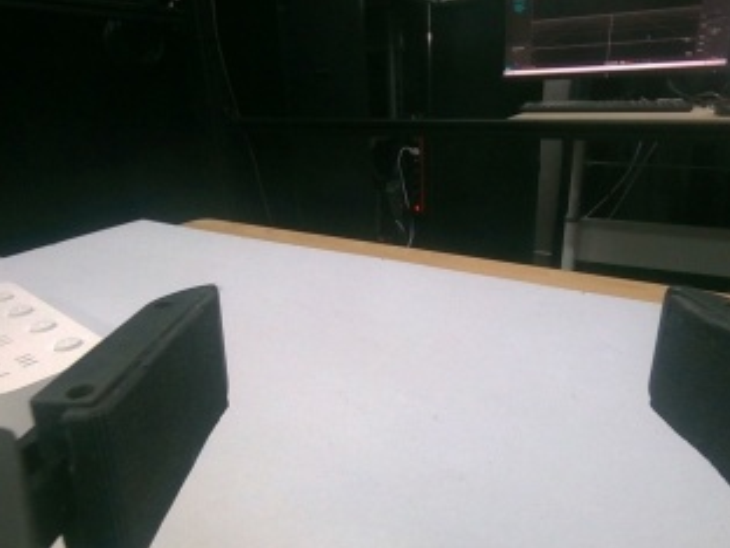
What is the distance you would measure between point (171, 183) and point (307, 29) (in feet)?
2.197

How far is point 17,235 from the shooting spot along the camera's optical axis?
4.140ft

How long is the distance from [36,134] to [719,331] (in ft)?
4.976

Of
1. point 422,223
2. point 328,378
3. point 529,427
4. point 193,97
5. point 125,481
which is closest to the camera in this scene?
point 125,481

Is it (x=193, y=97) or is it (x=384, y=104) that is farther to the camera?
(x=384, y=104)

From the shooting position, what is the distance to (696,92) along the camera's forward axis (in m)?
1.485

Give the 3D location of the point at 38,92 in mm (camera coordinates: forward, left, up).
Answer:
(1267, 800, 446)

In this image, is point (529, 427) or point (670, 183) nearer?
point (529, 427)

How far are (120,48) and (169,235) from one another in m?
1.072

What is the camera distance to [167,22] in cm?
151.5

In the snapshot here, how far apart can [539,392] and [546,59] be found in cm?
160.5

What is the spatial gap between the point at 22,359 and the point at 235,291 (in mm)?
193

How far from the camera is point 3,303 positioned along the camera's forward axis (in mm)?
386

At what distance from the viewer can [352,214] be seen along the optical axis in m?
1.844

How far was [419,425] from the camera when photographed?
27.5 cm

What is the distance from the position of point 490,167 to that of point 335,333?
1.894m

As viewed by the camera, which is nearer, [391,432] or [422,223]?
[391,432]

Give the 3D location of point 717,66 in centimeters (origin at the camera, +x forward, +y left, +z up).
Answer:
(140.9, -100.5, 59.1)

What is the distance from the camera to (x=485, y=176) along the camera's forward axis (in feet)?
7.068

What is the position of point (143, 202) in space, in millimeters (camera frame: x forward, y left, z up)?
(1580, 677, 219)

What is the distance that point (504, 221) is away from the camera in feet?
7.015

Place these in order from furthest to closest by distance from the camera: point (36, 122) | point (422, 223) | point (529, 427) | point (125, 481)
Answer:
point (422, 223), point (36, 122), point (529, 427), point (125, 481)

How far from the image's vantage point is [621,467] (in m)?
0.236
